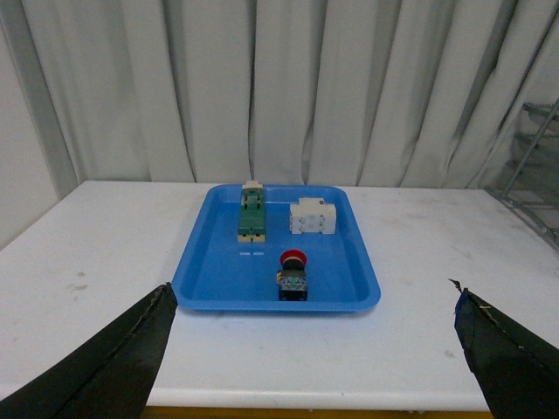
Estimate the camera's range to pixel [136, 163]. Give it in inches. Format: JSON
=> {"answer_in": 28.3}
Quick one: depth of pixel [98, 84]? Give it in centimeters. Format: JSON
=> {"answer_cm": 62.0}
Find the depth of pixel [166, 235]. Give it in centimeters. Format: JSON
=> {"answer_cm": 57.9}
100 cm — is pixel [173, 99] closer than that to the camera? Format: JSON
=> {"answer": true}
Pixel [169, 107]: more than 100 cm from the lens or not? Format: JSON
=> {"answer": false}
